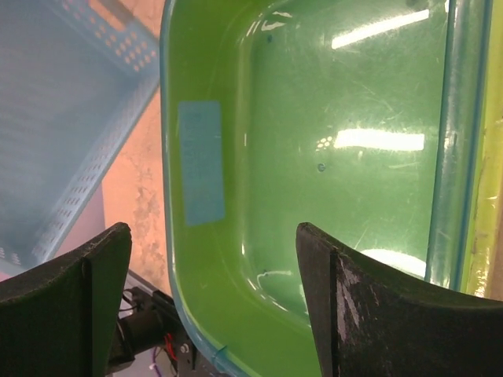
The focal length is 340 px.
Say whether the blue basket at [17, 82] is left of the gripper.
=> Yep.
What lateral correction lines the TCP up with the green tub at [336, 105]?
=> Right 10.3 centimetres.
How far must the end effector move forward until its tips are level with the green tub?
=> 15.8 centimetres.
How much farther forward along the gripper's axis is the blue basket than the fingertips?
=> 25.5 centimetres.
